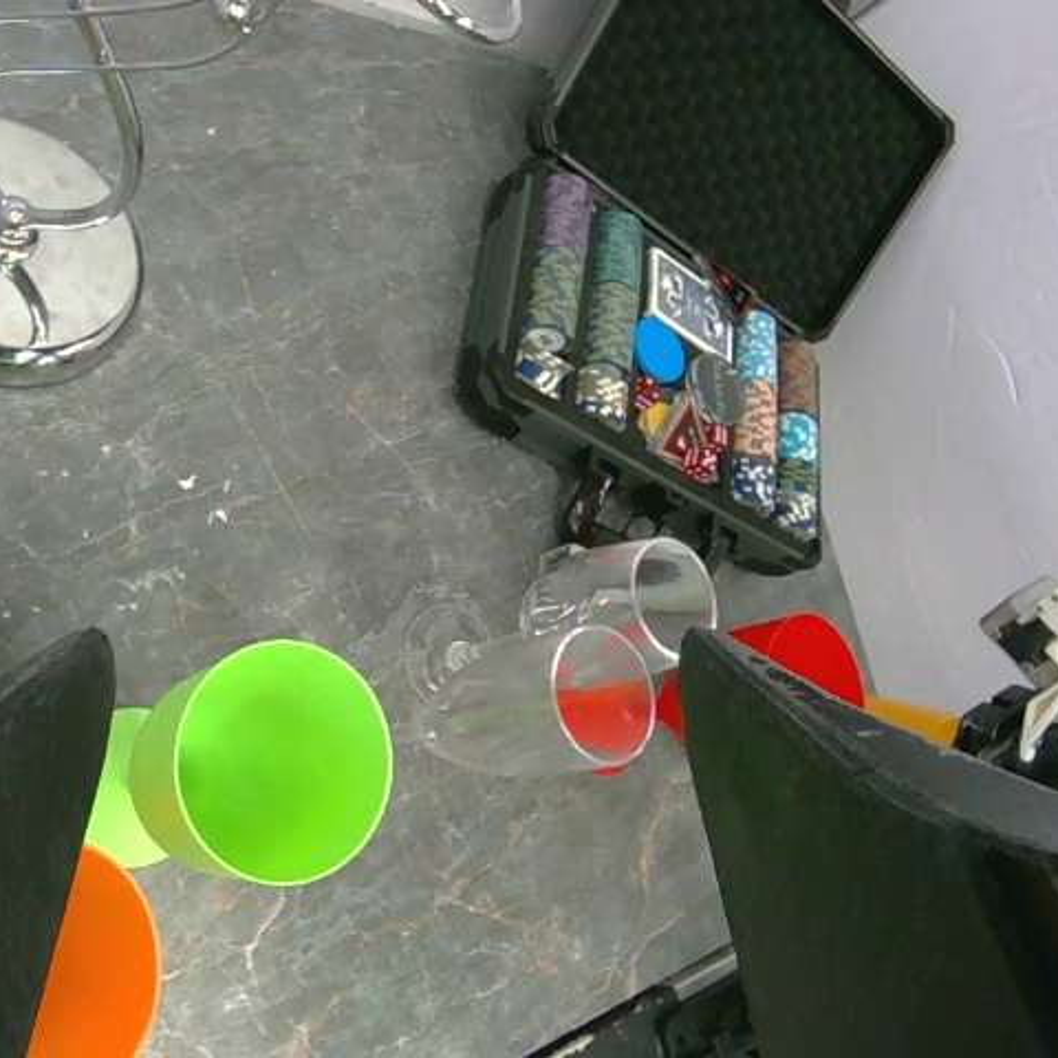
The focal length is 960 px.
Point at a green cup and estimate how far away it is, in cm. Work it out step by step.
Position in the image: (265, 739)
Edge pixels: (133, 763), (391, 763)
Size in pixels = 391 - 133 = 258 px
Real size ≈ 9.1 cm
Distance = focal length × real size / size in pixels = 960 × 9.1 / 258 = 33.9 cm
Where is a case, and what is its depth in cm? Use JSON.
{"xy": [732, 115], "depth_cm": 72.4}
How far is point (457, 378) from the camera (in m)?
0.649
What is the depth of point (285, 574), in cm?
53.5
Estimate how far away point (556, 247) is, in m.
0.646
